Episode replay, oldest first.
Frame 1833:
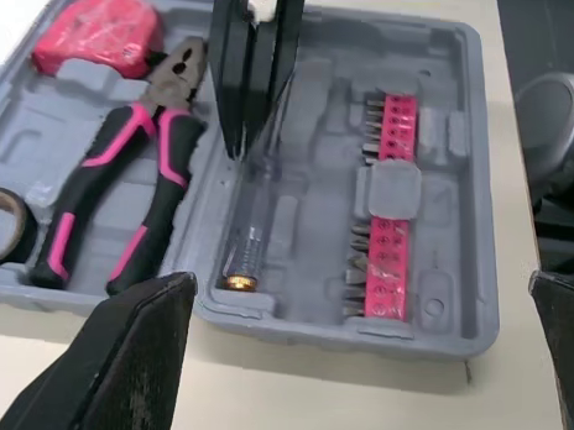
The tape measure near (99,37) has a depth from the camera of 26.9 centimeters.
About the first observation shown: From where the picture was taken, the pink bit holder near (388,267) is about 18.8 centimeters away.
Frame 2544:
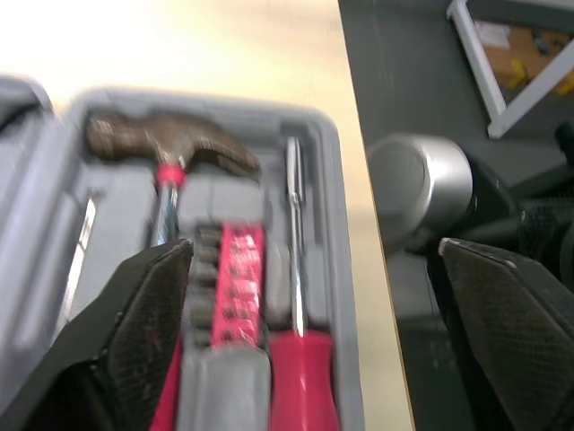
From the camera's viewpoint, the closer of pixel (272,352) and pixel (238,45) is pixel (272,352).
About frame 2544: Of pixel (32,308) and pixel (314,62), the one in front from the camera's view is pixel (32,308).
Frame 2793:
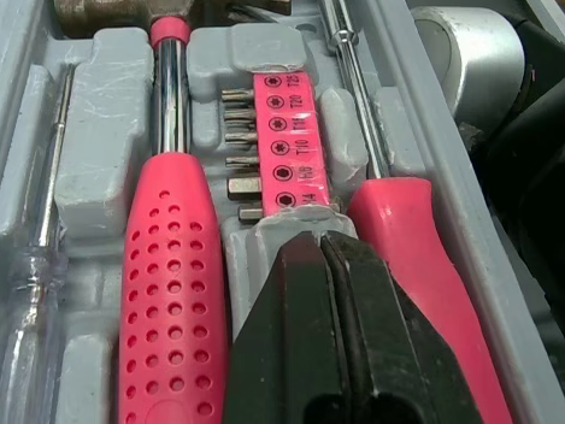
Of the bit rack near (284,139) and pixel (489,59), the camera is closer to the bit rack near (284,139).
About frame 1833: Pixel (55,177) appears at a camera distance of 22.3 centimeters.
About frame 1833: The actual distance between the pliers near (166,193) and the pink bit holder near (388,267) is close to 9.9 centimeters.
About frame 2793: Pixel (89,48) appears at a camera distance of 13.6 centimeters.
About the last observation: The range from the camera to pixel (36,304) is 10.0 centimeters.
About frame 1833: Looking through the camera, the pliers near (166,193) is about 21.4 centimeters away.
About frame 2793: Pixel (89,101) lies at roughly 12.3 centimeters from the camera.
